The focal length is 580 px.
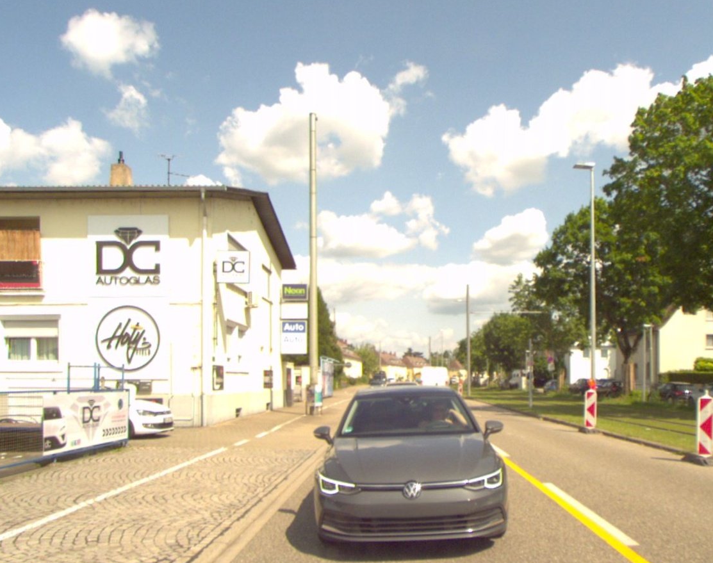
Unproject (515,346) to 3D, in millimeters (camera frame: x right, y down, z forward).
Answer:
(21699, 8833, 77072)

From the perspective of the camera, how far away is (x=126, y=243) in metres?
18.8

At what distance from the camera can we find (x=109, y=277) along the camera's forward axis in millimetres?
18705

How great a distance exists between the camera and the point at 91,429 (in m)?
11.2

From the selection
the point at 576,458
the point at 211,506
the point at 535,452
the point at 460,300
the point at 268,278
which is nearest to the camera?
the point at 211,506

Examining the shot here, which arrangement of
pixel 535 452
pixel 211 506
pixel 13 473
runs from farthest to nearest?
pixel 535 452, pixel 13 473, pixel 211 506

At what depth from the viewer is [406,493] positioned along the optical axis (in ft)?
14.8

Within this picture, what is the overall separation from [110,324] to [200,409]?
3809 mm

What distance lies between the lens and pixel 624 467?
989 cm

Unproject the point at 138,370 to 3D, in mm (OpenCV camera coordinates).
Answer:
(-6623, 2800, 18203)

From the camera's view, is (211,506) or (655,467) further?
(655,467)

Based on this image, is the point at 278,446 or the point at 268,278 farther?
the point at 268,278

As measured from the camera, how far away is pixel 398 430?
25.5 ft

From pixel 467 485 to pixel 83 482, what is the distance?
274 inches

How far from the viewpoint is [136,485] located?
29.0 ft

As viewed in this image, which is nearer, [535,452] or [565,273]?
[535,452]

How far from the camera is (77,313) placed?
18684 mm

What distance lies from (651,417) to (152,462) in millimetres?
19919

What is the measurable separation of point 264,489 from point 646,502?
5363 millimetres

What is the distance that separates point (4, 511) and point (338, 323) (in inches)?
2632

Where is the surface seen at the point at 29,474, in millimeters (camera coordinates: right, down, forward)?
(-5510, 3294, 9923)

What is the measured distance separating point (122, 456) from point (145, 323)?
7087mm

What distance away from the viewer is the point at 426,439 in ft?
21.7
